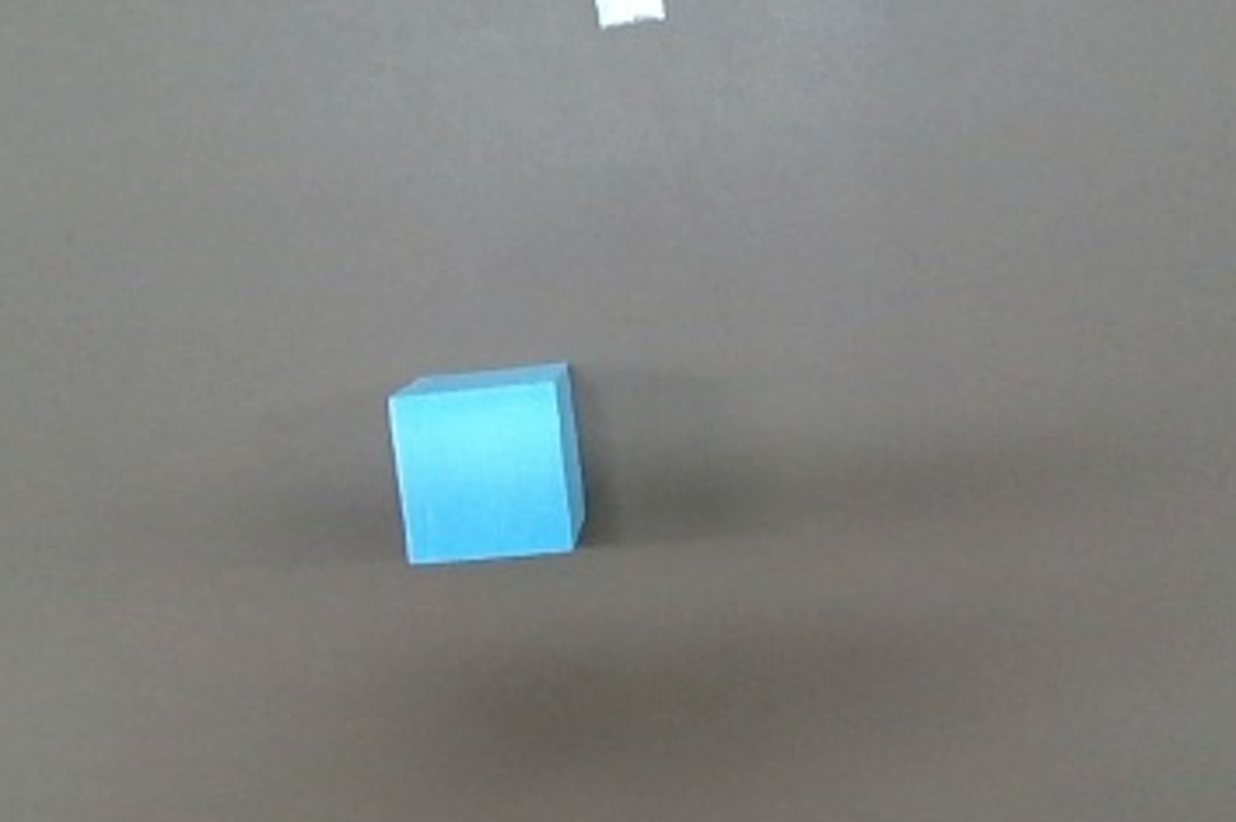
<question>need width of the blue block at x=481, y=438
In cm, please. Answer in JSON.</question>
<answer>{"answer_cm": 6.7}</answer>
